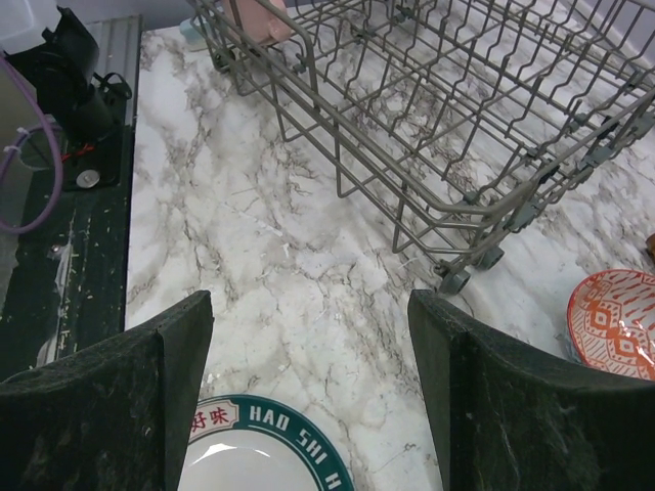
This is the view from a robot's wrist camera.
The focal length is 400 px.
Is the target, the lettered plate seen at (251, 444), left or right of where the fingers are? The answer is left.
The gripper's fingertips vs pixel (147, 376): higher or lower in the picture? The gripper's fingertips are higher in the picture.
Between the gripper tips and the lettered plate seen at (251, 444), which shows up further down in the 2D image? The lettered plate seen at (251, 444) is further down in the 2D image.
